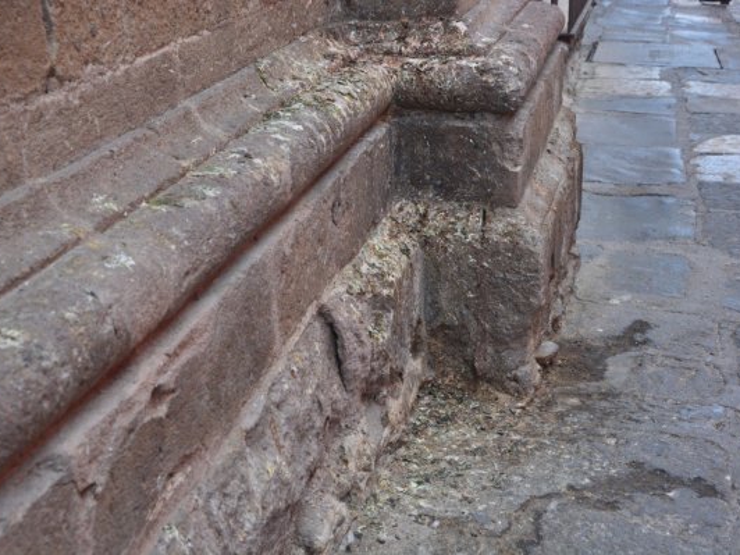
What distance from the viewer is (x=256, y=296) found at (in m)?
1.86

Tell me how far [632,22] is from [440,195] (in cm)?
792

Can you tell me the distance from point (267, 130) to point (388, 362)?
2.26ft

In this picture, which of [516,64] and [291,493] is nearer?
[291,493]

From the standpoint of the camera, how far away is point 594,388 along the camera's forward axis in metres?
2.90

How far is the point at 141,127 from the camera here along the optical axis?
1.82 metres

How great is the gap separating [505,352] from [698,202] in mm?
2427

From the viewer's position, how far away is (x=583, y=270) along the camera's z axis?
395 cm

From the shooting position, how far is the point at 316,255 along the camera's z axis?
85.7 inches

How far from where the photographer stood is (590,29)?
9570mm

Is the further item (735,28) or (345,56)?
(735,28)

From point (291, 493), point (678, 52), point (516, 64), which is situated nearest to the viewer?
point (291, 493)

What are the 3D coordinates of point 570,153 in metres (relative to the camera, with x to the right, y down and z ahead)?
(0.65, -0.40, 3.39)

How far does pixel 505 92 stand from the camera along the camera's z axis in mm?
2528

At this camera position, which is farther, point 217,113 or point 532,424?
point 532,424

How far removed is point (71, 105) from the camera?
1617mm

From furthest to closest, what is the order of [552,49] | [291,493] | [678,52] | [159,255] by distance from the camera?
1. [678,52]
2. [552,49]
3. [291,493]
4. [159,255]

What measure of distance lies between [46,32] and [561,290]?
87.1 inches

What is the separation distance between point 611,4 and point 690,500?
968cm

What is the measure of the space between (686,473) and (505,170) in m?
0.85

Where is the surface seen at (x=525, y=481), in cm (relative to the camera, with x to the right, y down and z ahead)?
(35, 46, 236)

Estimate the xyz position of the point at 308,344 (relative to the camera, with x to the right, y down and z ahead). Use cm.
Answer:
(-13, 14, 212)

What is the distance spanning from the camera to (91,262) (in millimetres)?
1419
